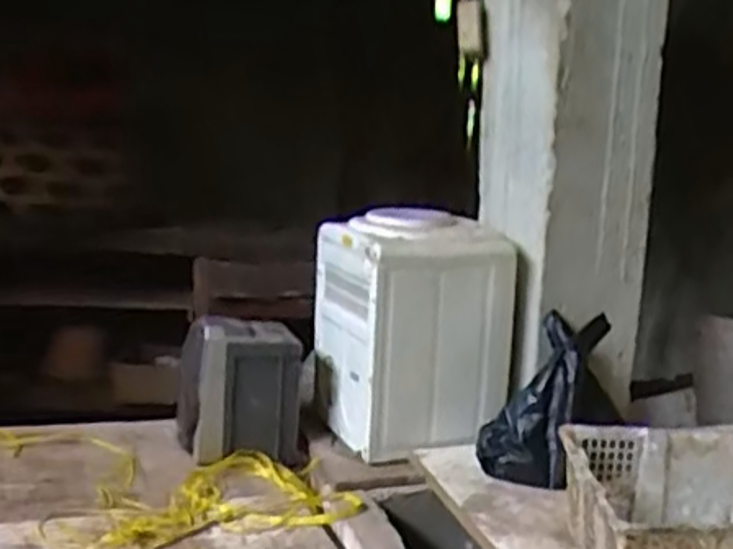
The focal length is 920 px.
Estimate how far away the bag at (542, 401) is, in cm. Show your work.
Edges: (604, 314), (508, 482)
Physical size ~ 35.3 cm
Apparent size = sqrt((604 - 508)**2 + (482 - 314)**2) = 193 px
Distance = focal length * physical size / apparent size = 920 * 35.3 / 193 = 168.3 cm
